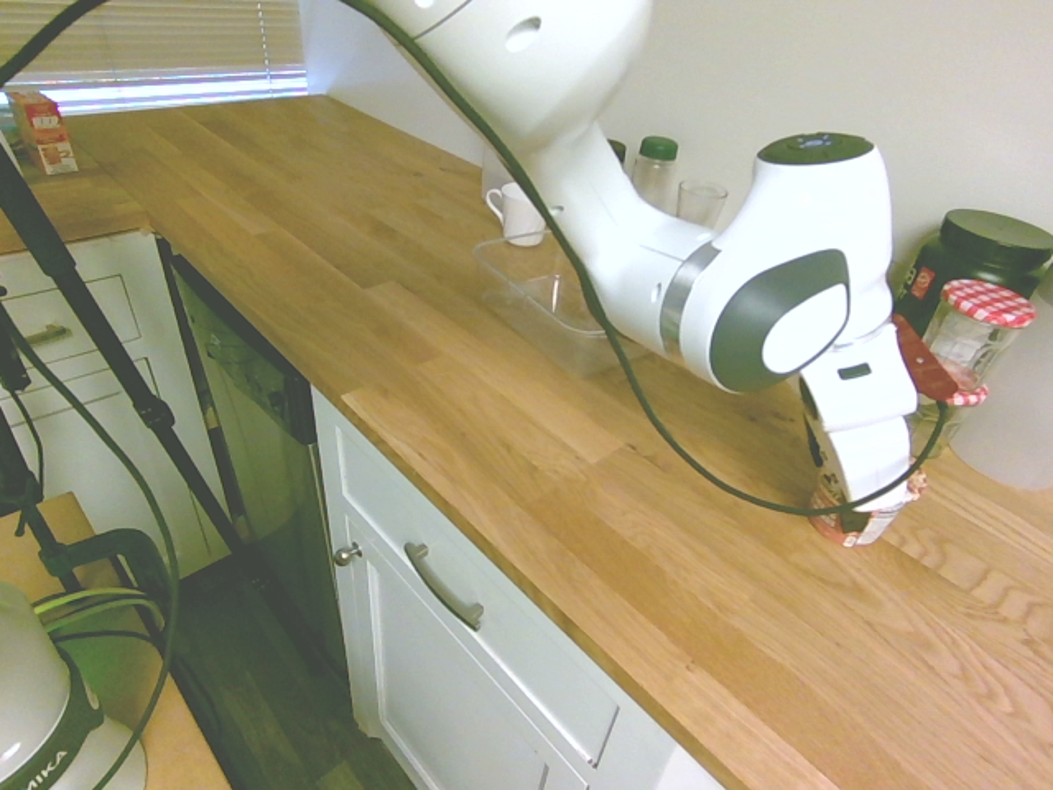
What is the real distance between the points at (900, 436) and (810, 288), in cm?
14.0
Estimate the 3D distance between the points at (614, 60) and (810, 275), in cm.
18.3
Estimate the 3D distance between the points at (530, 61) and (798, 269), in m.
0.209
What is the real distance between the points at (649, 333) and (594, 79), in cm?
19.8
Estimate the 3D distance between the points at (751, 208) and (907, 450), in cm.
19.8
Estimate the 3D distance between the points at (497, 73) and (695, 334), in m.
0.199
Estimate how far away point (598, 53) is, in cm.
26.4
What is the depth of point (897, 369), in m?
0.438
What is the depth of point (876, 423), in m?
0.433
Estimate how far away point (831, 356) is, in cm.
45.5
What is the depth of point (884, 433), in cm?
44.1
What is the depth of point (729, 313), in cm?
37.8
